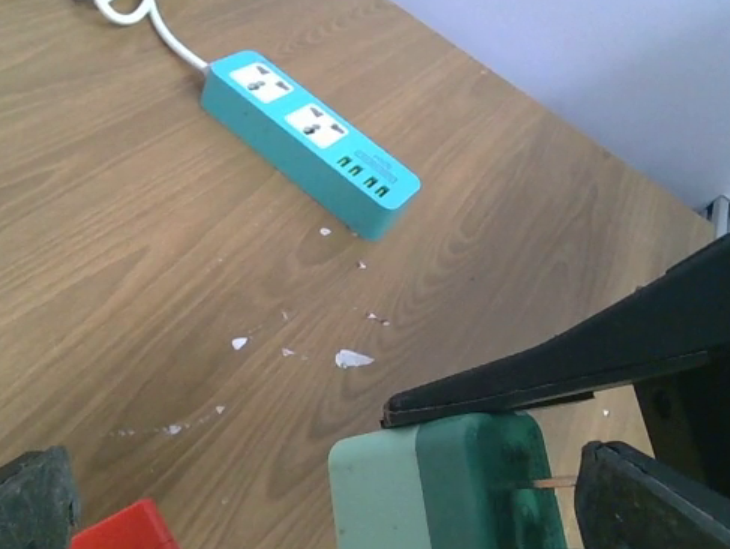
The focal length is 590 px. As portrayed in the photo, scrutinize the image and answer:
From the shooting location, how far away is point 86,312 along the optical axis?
10.76 inches

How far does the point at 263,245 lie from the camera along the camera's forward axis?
1.136 feet

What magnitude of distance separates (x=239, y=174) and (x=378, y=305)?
0.123m

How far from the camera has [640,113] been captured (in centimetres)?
62.2

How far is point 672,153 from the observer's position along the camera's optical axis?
633mm

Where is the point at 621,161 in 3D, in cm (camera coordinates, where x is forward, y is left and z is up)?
(61.5, -26.0, 11.5)

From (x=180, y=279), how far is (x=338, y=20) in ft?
1.178

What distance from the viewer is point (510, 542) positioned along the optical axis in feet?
0.356

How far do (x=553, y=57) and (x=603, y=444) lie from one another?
615 mm

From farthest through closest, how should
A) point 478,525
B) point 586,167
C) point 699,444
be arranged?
point 586,167
point 699,444
point 478,525

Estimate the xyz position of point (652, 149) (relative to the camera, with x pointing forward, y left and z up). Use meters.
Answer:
(0.637, -0.301, 0.132)

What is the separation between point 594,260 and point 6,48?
45.0cm

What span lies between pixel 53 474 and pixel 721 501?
92 millimetres

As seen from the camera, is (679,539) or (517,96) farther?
(517,96)

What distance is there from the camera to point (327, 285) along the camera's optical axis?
34.8 cm

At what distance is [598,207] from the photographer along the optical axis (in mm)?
537

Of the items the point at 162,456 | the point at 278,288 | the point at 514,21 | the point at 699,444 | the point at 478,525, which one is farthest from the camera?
the point at 514,21

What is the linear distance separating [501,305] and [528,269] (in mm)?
53

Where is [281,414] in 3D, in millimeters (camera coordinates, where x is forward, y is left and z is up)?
(284, 41, -68)

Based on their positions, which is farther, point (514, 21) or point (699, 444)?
point (514, 21)

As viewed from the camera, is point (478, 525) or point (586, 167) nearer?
point (478, 525)

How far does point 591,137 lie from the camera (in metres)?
0.655

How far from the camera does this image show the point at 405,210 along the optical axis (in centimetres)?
42.1
